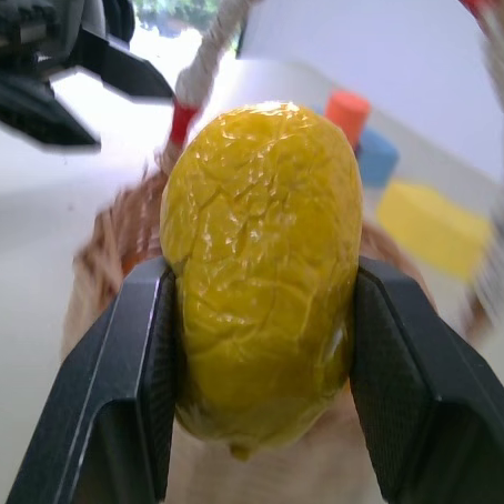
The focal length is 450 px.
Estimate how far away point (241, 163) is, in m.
0.08
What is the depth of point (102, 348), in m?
0.06
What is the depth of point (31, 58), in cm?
22.3
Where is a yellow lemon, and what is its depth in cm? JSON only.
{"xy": [263, 207], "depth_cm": 7.8}
